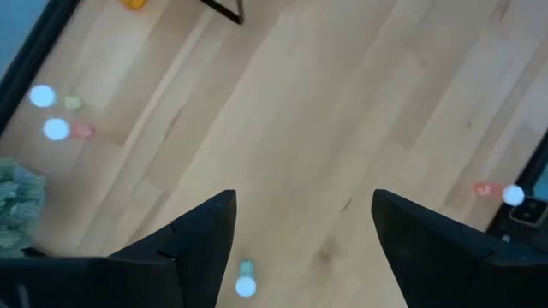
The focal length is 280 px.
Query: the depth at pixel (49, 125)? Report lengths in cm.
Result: Along the camera's viewing axis, pixel (49, 125) is 32.5 cm out.
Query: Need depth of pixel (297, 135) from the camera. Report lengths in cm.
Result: The distance from the camera to pixel (297, 135) is 41.9 cm.
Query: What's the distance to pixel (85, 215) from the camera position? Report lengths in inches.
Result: Relative to the camera, pixel (85, 215) sits at a depth of 15.5 in.
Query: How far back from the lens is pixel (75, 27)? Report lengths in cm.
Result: The range from the camera to pixel (75, 27) is 37.8 cm.
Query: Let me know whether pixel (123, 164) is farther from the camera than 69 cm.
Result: no
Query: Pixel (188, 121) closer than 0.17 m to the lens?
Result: no
